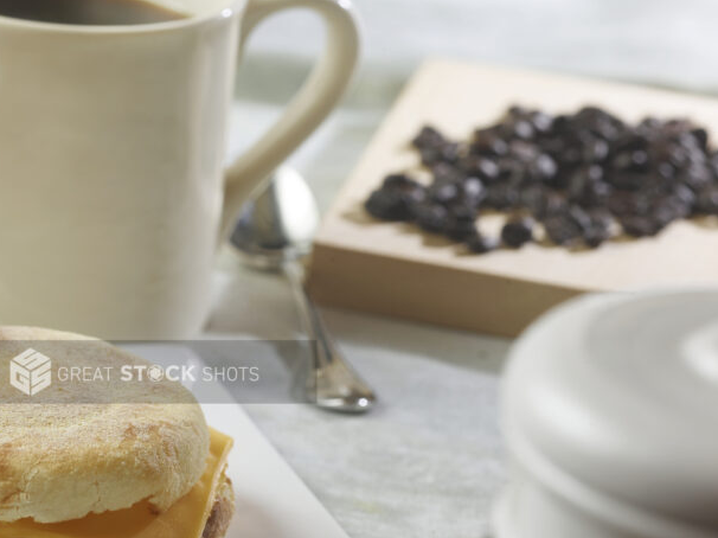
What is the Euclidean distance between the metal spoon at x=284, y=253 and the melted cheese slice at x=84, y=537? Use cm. 23.1
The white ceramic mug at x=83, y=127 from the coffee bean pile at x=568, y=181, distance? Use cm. 20.3
